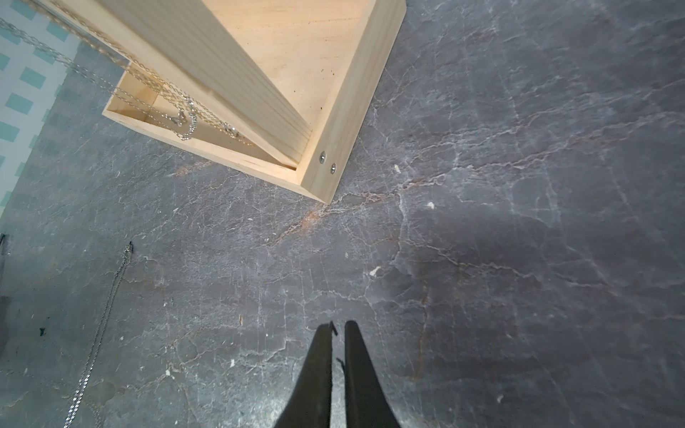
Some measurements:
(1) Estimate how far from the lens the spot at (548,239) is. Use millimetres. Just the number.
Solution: 112
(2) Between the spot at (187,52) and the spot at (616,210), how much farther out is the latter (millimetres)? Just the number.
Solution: 23
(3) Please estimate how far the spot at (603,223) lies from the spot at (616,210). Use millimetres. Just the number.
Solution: 7
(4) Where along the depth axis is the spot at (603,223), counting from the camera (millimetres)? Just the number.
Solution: 105
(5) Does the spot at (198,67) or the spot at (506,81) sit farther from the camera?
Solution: spot at (506,81)
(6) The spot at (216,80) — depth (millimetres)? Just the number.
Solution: 91
